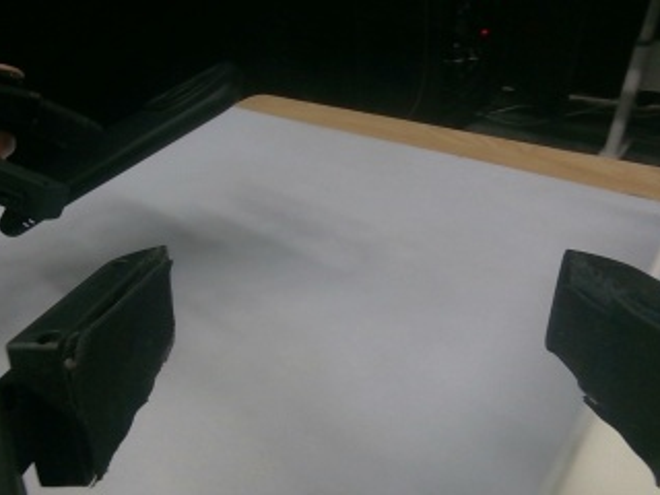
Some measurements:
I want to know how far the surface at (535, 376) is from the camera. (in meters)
0.248 m
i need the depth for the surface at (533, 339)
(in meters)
0.268 m
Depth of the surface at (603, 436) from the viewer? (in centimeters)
21.6 cm
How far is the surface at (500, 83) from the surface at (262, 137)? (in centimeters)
184.1 cm
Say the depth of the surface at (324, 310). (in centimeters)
30.3 cm
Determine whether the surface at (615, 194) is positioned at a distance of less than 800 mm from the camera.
yes
